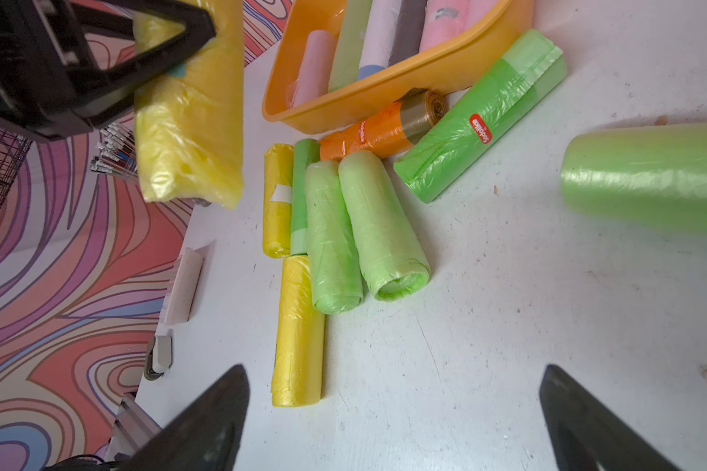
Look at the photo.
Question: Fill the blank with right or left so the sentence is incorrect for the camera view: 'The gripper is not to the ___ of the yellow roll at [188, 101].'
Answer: right

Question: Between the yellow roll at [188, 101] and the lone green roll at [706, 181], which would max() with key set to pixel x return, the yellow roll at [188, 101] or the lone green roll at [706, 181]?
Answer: the lone green roll

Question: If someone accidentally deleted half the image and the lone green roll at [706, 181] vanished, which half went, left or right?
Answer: right

